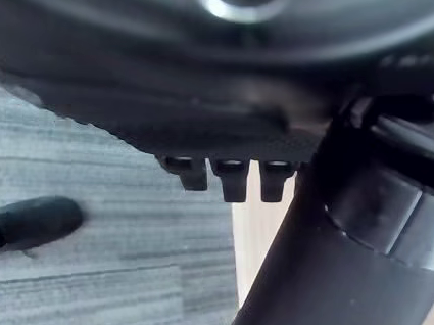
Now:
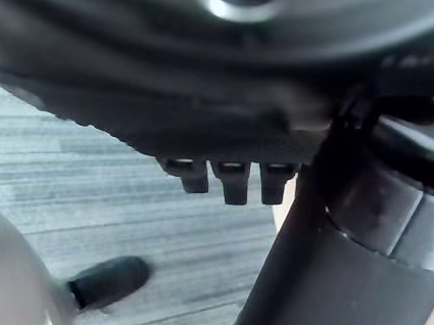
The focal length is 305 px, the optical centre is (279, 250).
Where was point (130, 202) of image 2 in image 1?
[68, 140]
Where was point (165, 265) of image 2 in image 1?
[103, 215]
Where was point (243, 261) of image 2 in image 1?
[191, 223]
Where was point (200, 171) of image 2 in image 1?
on the gripper
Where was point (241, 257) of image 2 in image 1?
[189, 219]
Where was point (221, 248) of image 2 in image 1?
[168, 207]
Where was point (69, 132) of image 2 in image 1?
hidden
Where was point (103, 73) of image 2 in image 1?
on the gripper
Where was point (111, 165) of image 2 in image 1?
hidden
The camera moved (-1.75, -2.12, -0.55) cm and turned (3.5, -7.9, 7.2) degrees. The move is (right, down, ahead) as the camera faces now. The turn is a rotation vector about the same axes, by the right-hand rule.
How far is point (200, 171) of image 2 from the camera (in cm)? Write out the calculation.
Match in image 1: it moves with the camera, so can't triangulate
Depth ≈ 13.0 cm
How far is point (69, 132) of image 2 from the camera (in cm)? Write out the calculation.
Match in image 1: hidden, so can't triangulate
Depth ≈ 53.9 cm
